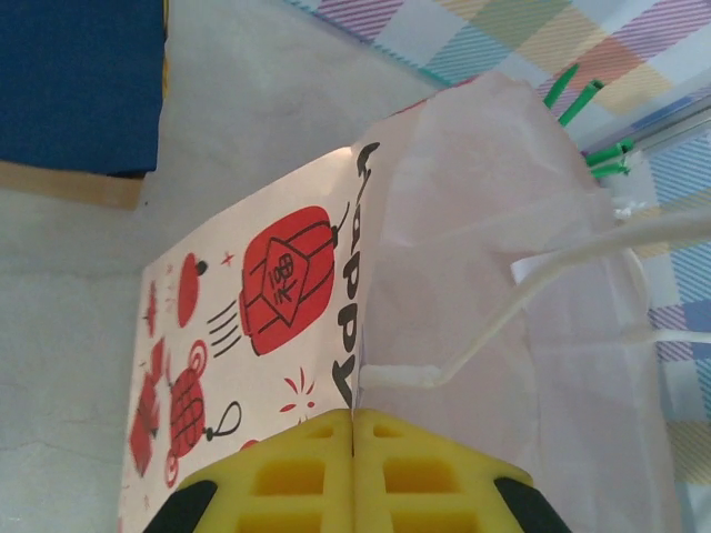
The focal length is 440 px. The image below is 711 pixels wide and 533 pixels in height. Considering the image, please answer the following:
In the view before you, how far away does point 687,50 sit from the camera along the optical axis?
60.2cm

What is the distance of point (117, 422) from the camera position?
31.6 centimetres

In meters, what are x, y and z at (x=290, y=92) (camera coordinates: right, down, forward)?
(-0.065, -0.194, 0.481)

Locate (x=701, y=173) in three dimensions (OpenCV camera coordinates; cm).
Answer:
(57.1, -15.3, 70.0)

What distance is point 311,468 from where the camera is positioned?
2.74 inches

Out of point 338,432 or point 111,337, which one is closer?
point 338,432

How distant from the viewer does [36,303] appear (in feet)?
1.015

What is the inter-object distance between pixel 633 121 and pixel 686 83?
0.301 ft

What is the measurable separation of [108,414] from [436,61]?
59.3 cm

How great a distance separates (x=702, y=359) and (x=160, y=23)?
2.704ft

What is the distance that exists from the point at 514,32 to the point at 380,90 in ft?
0.664

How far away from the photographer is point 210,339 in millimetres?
173

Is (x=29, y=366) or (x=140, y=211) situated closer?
(x=29, y=366)

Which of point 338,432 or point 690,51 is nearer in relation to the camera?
point 338,432

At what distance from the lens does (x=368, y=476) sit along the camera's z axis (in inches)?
2.49

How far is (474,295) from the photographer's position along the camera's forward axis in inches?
8.41

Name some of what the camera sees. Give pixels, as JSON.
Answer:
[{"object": "red-printed paper bag", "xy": [278, 289]}]

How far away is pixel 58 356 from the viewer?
1.011 feet
